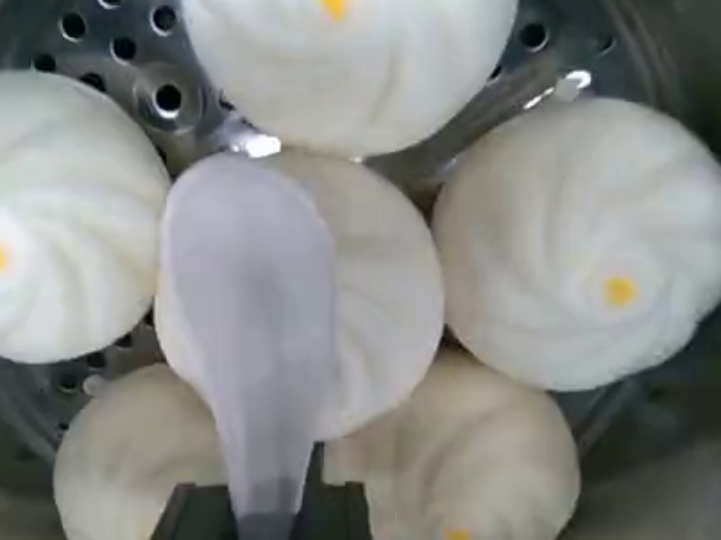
1. For this image, determine the depth of the white spoon near (247, 315).
14.2 cm
2. For this image, determine the depth of the spot at (27, 126).
16.2 cm
3. For this image, determine the depth of the spot at (43, 490).
22.9 cm
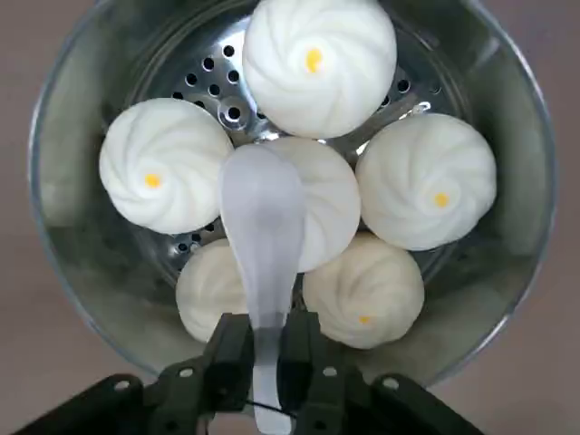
4. For this image, determine the depth of the spot at (327, 326).
22.1 cm
5. For this image, determine the depth of the spot at (327, 377).
9.7 cm
6. For this image, determine the depth of the spot at (96, 91).
18.8 cm
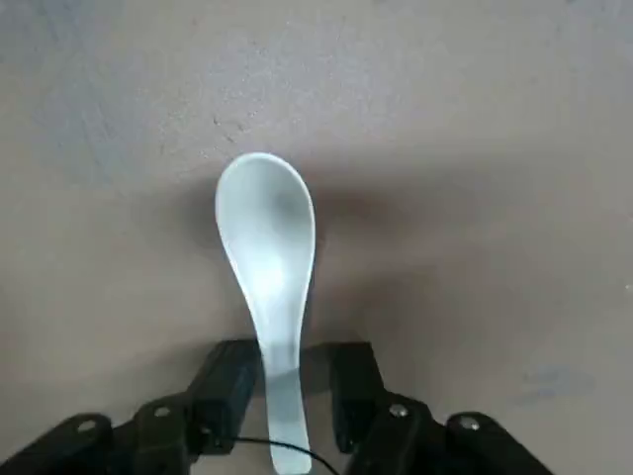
7. For this image, determine the depth of the spoon near (266, 263).
15.0 cm
8. For this image, determine the depth of the spot at (6, 316).
16.1 cm
9. For this image, determine the depth of the spot at (317, 341).
16.6 cm
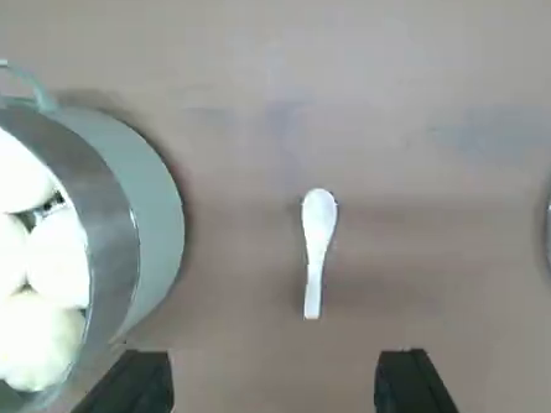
10. For this image, determine the depth of the spoon near (316, 250).
50.8 cm
11. For this image, determine the depth of the steamer near (143, 242).
40.1 cm
12. For this image, determine the depth of the spot at (63, 409).
58.8 cm
